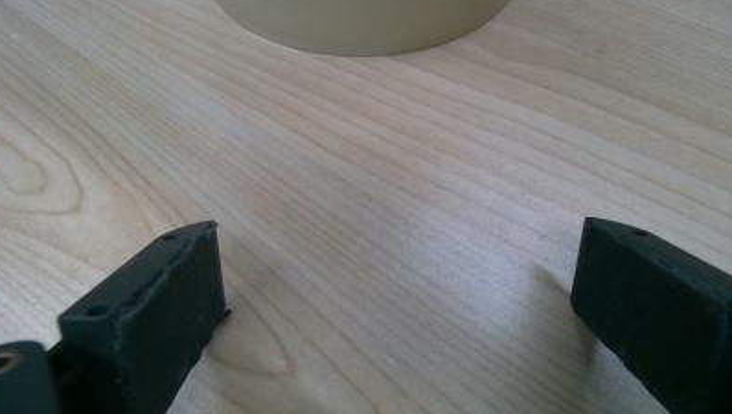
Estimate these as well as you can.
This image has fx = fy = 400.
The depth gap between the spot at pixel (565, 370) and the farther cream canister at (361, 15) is 34 mm.
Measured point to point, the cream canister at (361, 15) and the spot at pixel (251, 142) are 53 mm apart.
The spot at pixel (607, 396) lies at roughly 90 mm from the camera.
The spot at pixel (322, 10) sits 126 mm from the camera.
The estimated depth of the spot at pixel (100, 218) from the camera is 110 mm.
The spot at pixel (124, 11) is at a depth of 151 mm.
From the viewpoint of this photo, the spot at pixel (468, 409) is 88 mm away.
